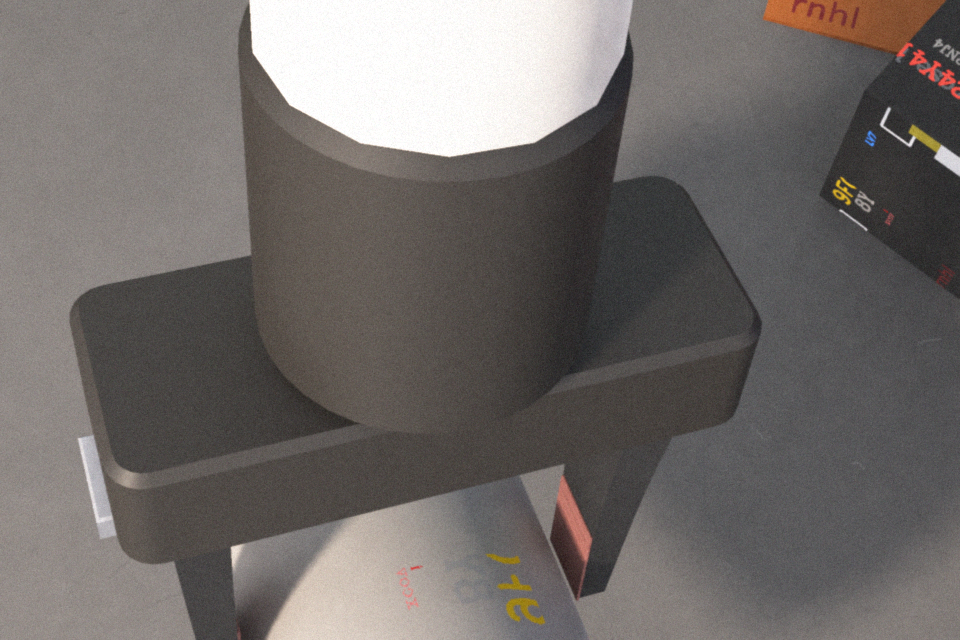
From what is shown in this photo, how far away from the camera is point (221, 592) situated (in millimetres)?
297

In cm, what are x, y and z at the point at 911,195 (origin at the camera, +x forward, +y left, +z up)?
(49.3, -13.5, 3.9)

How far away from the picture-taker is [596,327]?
0.270 m

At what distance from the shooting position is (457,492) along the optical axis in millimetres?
337

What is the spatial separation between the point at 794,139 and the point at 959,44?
83 millimetres

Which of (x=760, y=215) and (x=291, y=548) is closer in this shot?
(x=291, y=548)

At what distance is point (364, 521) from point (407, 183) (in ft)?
0.444

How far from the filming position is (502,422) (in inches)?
10.40

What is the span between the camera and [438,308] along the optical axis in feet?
0.744

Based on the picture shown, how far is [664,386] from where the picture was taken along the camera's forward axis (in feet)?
0.894

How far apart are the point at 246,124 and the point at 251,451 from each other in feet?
0.179

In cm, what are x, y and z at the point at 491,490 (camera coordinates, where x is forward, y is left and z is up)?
(34.3, -0.2, -3.7)

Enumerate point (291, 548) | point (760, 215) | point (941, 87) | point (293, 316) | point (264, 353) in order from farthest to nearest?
point (760, 215) → point (941, 87) → point (291, 548) → point (264, 353) → point (293, 316)

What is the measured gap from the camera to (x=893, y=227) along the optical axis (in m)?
0.515

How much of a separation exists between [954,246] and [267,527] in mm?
303

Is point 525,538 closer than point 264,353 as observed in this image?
No

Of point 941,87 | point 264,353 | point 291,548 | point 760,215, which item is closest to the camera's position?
point 264,353

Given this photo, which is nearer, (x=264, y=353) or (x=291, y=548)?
(x=264, y=353)

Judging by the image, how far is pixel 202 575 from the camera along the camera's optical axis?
289mm

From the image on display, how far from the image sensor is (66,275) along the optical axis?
0.528m

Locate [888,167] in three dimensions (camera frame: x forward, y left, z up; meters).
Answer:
(0.491, -0.127, 0.047)

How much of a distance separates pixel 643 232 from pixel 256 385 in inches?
3.01

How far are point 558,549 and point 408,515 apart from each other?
0.045 metres
